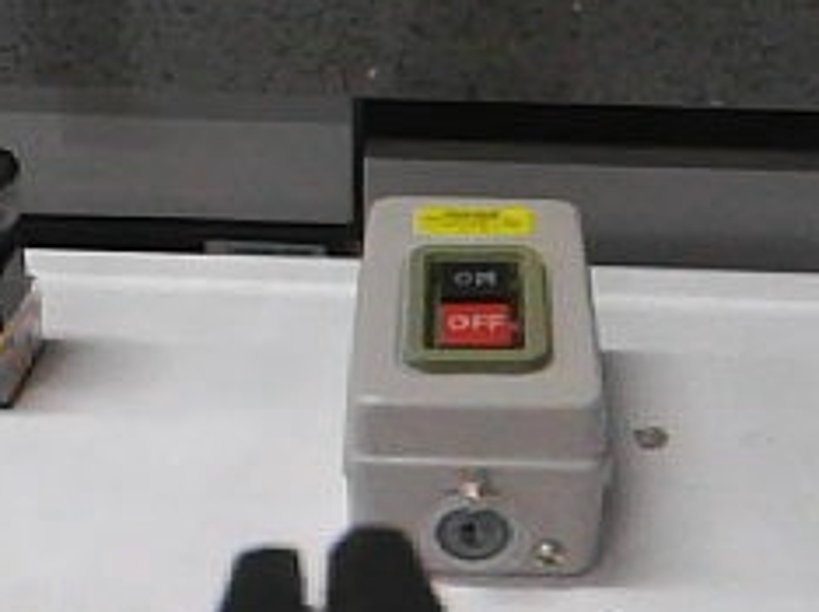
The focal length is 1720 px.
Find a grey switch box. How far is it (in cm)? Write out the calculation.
Position in the image: (484, 379)
Endpoints: (348, 388), (607, 388)
Apparent span = 607 - 348 = 259 px
True span ≈ 5.7 cm
Distance from the camera = focal length × true span / apparent span = 1720 × 5.7 / 259 = 37.9 cm
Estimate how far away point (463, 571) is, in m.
0.393
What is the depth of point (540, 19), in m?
0.487
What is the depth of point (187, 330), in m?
0.502
